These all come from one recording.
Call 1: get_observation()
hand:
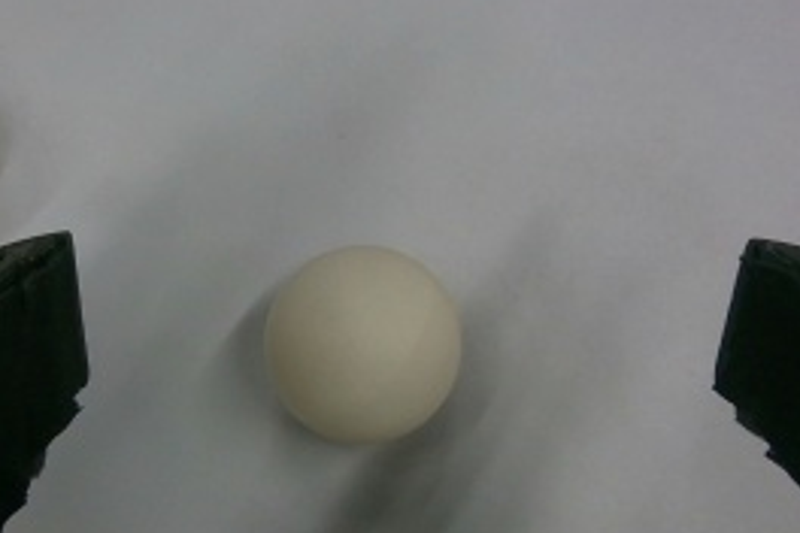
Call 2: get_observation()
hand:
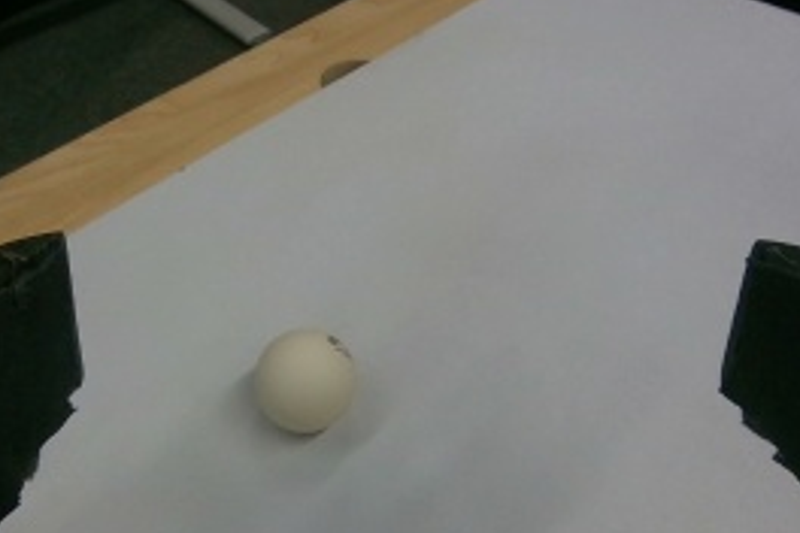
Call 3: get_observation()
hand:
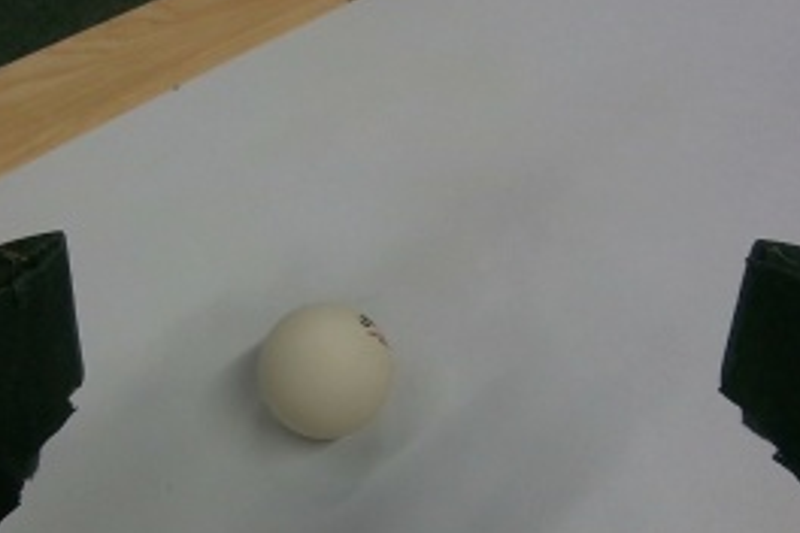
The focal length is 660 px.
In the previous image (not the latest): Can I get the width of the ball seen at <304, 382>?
3.9 cm
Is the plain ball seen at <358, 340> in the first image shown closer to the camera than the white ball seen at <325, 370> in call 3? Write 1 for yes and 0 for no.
1
